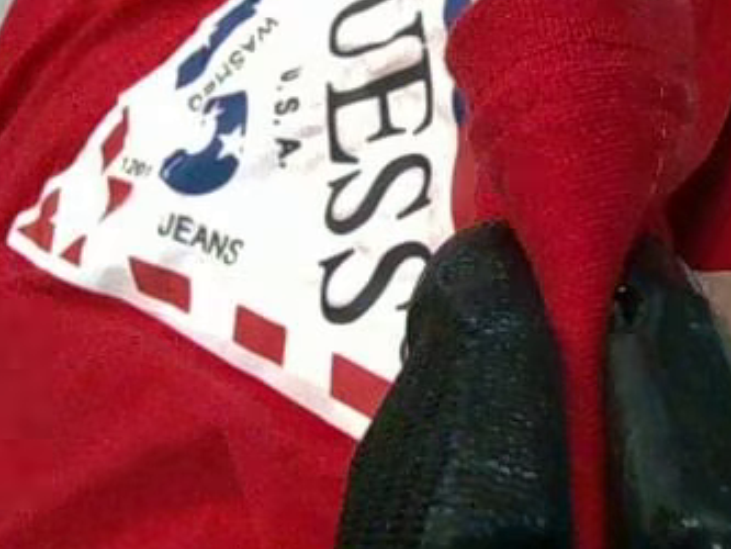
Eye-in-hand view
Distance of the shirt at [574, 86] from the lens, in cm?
~7.4 cm

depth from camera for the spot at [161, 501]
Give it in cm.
~25.0 cm

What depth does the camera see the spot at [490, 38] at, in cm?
~7.9 cm

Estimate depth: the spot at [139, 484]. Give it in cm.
~25.2 cm

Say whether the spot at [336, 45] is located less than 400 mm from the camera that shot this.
yes

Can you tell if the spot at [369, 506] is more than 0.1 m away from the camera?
no

